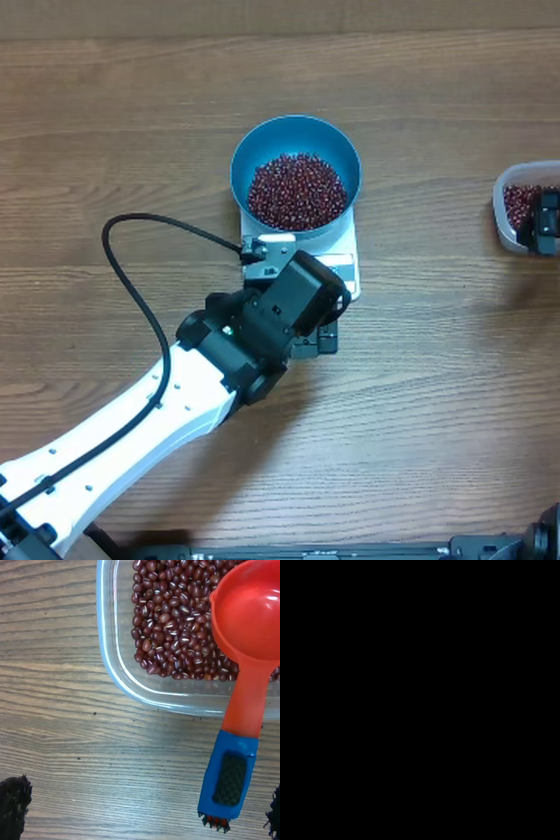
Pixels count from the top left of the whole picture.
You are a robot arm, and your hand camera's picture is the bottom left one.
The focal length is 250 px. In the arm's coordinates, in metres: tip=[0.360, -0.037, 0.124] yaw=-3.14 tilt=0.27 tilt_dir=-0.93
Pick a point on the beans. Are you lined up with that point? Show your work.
Beans: pixel (164, 622)
Spot straight below the gripper: (180, 708)
Error right in the image ~ -0.010 m
Error up in the image ~ 0.069 m
Image right, in the arm's axes = (cos(yaw), sin(yaw)) = (cos(-3.14), sin(-3.14)) = (-1.000, -0.002)
Image up, in the arm's axes = (-sin(yaw), cos(yaw)) = (0.002, -1.000)
Move = error right * image right + error up * image up = -0.010 * (-1.000, -0.002) + 0.069 * (0.002, -1.000) = (0.010, -0.069) m
Target = tip + move = (0.360, -0.037) + (0.010, -0.069) = (0.370, -0.106) m
Length of the move = sqrt(0.010**2 + (-0.069)**2) = 0.070 m
Lined up (within 0.02 m)? 0.070 >= 0.02, so no
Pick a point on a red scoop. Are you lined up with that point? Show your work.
Red scoop: pixel (273, 614)
Spot straight below the gripper: (180, 708)
Error right in the image ~ 0.059 m
Error up in the image ~ 0.073 m
Image right, in the arm's axes = (cos(yaw), sin(yaw)) = (cos(-3.14), sin(-3.14)) = (-1.000, -0.002)
Image up, in the arm's axes = (-sin(yaw), cos(yaw)) = (0.002, -1.000)
Move = error right * image right + error up * image up = 0.059 * (-1.000, -0.002) + 0.073 * (0.002, -1.000) = (-0.059, -0.073) m
Target = tip + move = (0.360, -0.037) + (-0.059, -0.073) = (0.301, -0.110) m
Length of the move = sqrt((-0.059)**2 + (-0.073)**2) = 0.094 m
Lined up (within 0.02 m)? 0.094 >= 0.02, so no
